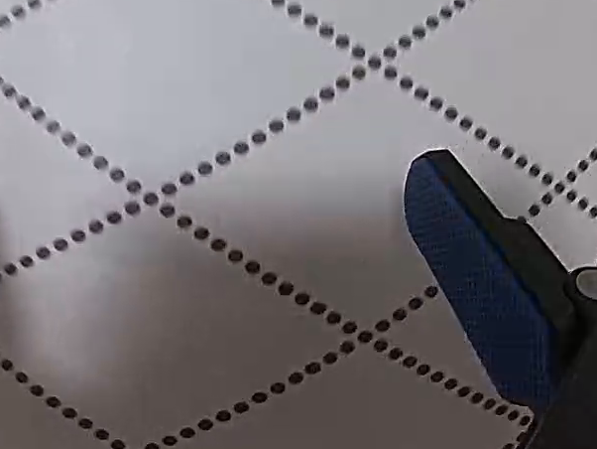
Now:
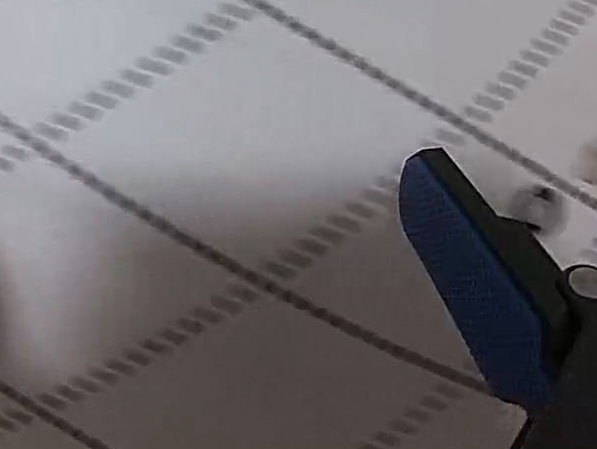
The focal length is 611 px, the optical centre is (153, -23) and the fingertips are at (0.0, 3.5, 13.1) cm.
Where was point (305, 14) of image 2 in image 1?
[414, 71]
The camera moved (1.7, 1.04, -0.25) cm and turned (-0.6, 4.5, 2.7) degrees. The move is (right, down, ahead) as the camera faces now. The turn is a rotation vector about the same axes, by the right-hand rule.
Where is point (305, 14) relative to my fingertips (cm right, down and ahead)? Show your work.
Match in image 1: (414, 71)
Lens distortion: too large to triangulate
Depth ≈ 14.5 cm
Right of the camera = (x - centre x) × depth / focal length = (305 - 153) × 14.5 / 611 = 3.6 cm
Down from the camera = (y - centre y) × depth / focal length = (14 - (-23)) × 14.5 / 611 = 0.9 cm
From the fingertips = (right, down, depth) - fingertips = (3.6, 0.9, 14.5) - (0.0, 3.5, 13.1) = (3.6, -2.6, 1.4) cm
Would the fingertips close on that exact spot? no
